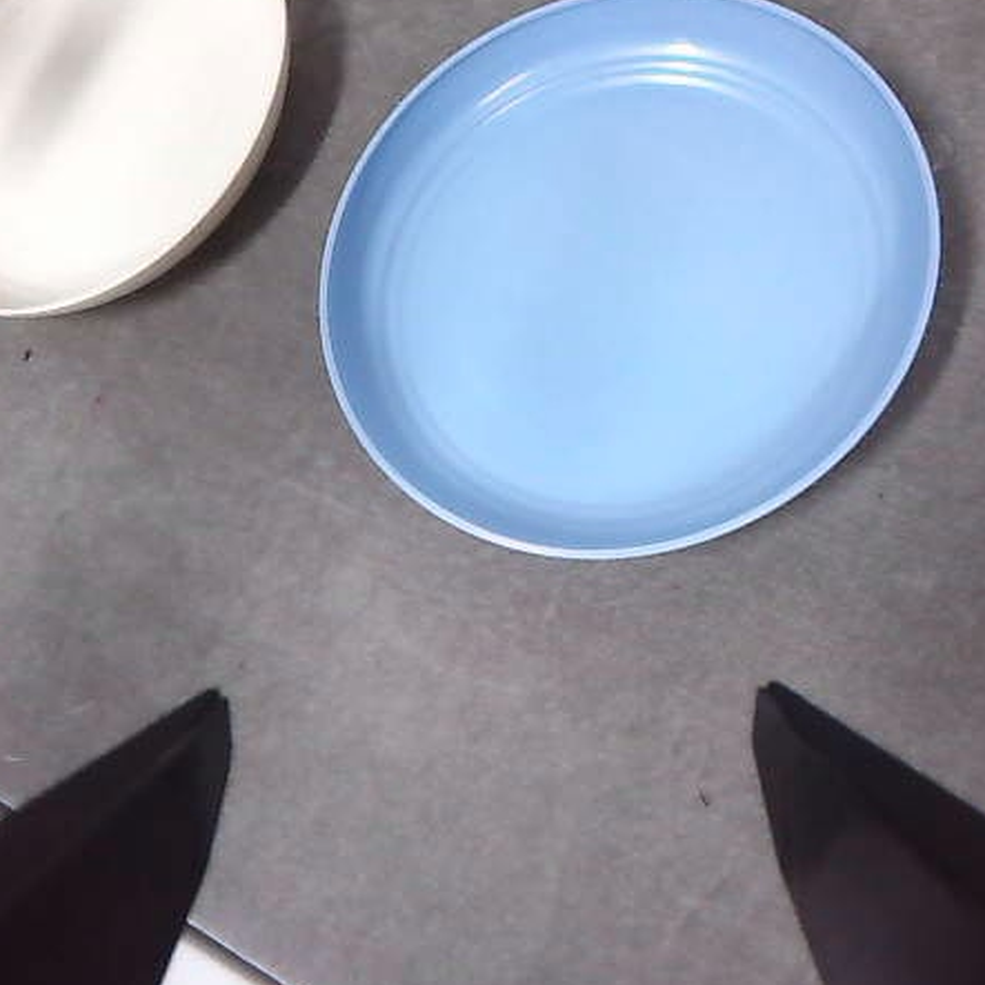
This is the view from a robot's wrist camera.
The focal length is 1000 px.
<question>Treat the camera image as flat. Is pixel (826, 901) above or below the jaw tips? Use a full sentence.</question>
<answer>In the camera image, pixel (826, 901) is below the jaw tips.</answer>
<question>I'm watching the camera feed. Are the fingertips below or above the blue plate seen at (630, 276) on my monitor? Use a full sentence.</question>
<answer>The fingertips appear below the blue plate seen at (630, 276) in the picture.</answer>
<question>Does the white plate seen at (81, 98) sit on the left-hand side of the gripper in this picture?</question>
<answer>Yes.</answer>
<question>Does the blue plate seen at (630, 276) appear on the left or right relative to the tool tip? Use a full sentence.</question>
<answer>For alignment with the blue plate seen at (630, 276), the direction of travel is right.</answer>
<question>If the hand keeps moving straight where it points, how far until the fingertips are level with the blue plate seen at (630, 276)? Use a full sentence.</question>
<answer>The forward offset of the blue plate seen at (630, 276) from the gripper's fingertips along the tool axis is 24.2 centimetres.</answer>
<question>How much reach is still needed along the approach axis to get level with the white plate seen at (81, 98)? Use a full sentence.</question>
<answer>The gripper's remaining advance to be level with the white plate seen at (81, 98) is 36.3 centimetres.</answer>
